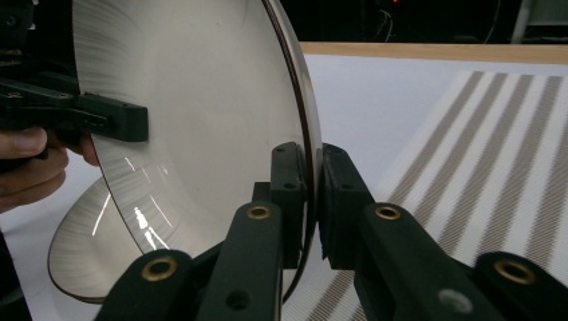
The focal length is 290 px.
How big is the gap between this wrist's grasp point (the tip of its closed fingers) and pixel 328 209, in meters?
0.03

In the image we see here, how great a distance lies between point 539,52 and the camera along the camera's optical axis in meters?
0.34

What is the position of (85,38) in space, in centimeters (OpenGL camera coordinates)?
(-11.9, 7.3, -17.3)

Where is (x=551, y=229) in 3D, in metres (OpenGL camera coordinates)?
(0.170, -0.044, -0.184)

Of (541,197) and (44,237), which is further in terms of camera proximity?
(44,237)

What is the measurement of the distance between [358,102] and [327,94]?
0.167 ft

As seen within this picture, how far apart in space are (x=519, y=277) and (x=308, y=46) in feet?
1.88

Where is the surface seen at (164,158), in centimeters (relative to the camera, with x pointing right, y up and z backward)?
(-7.7, 0.1, -18.7)

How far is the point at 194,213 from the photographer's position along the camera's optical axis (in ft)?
0.58

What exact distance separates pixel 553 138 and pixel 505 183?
0.223 feet

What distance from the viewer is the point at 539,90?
0.29m

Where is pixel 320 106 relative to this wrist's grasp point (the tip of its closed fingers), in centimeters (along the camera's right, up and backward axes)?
(3.9, 7.6, -26.1)

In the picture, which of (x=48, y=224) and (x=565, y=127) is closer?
(x=565, y=127)

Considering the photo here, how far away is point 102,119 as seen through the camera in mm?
174

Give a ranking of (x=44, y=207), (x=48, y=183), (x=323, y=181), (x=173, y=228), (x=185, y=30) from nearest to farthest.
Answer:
1. (x=323, y=181)
2. (x=185, y=30)
3. (x=173, y=228)
4. (x=48, y=183)
5. (x=44, y=207)

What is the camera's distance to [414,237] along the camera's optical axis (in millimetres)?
60

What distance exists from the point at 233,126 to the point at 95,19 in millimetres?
110

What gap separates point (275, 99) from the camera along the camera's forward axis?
116mm

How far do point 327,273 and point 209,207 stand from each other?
9.6 centimetres

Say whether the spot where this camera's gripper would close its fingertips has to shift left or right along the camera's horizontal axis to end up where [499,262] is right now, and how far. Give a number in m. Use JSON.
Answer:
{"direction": "right", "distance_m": 0.033}

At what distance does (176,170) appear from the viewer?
0.18m

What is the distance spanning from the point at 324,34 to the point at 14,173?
4.943 feet

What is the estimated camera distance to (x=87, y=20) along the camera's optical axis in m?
0.17

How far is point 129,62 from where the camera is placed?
17.8 centimetres

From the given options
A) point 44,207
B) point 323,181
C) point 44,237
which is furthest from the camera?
point 44,207

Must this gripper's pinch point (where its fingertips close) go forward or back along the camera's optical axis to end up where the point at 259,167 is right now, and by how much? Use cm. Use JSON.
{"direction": "forward", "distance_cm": 2.2}
